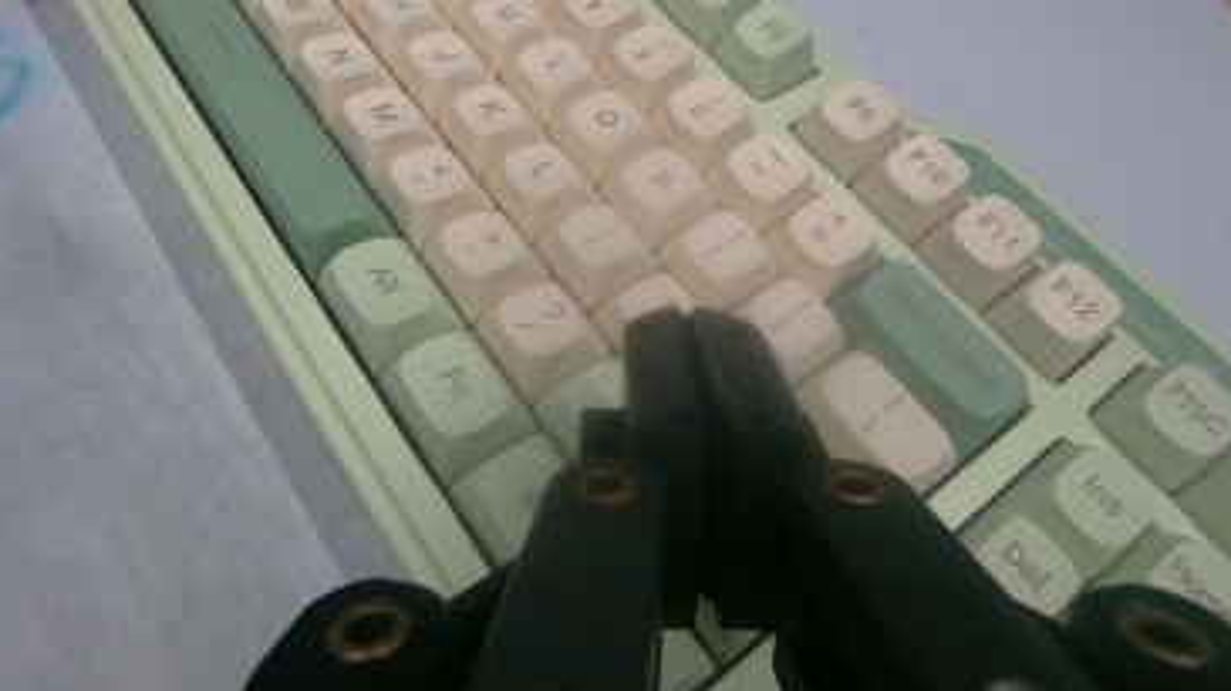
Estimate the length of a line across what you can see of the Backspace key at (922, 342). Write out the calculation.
Real size ~ 3.4 cm
Edge pixels: (864, 282), (1002, 424)
Size in pixels = sqrt((1002 - 864)**2 + (424 - 282)**2) = 198 px
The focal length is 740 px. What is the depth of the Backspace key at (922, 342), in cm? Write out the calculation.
Depth = focal length * real size / size in pixels = 740 * 3.4 / 198 = 12.7 cm
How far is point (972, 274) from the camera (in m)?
0.14
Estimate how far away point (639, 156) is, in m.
0.15
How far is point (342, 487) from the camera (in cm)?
13.6
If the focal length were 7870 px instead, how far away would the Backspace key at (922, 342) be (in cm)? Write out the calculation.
Depth = focal length * real size / size in pixels = 7870 * 3.4 / 198 = 135.1 cm
